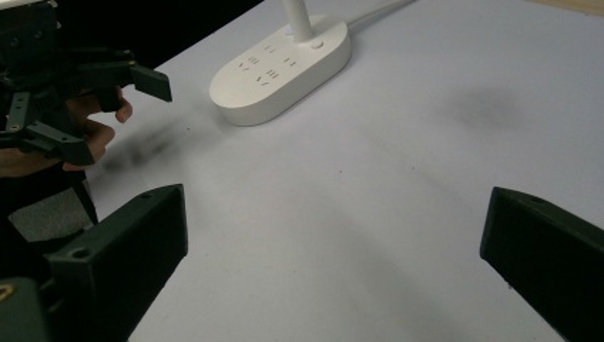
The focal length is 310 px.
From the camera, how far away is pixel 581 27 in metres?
0.292

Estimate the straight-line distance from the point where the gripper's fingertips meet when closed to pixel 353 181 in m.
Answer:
0.156

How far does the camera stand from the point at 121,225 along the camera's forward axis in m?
0.069

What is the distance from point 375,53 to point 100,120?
0.381m

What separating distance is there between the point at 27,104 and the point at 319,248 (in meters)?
0.243

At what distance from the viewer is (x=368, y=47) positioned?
14.50 inches

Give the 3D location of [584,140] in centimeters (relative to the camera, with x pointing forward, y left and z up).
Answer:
(22.8, -21.0, 2.3)

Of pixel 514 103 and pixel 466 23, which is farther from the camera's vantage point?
pixel 466 23

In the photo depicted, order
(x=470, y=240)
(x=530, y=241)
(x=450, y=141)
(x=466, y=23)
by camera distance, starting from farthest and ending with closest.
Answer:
(x=466, y=23), (x=450, y=141), (x=470, y=240), (x=530, y=241)

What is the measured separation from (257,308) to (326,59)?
0.253 meters

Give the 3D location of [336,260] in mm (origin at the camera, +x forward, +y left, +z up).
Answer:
(230, -26, -66)

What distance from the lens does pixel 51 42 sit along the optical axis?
0.846 feet

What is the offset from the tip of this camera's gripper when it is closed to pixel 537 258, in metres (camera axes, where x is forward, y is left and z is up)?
(-0.039, -0.048, -0.014)

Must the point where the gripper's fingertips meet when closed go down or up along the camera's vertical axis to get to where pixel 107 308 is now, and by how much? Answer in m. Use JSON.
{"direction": "down", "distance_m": 0.021}

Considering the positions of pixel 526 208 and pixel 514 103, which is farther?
pixel 514 103

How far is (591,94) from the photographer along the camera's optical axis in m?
0.248

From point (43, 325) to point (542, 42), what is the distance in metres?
0.396

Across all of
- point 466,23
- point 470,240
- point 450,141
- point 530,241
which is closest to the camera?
point 530,241

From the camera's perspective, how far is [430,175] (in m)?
0.248

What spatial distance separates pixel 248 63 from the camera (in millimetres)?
362

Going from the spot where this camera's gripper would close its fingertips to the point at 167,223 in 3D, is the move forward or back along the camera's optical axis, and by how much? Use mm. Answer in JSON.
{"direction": "back", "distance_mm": 30}

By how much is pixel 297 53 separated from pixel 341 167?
0.152 metres

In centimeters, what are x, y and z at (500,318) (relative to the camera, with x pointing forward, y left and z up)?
(18.1, -11.7, -8.7)

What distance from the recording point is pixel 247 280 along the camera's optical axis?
24.1 centimetres

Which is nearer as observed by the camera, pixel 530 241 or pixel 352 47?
pixel 530 241

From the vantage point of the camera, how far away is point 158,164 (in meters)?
0.349

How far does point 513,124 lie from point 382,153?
10.7 cm
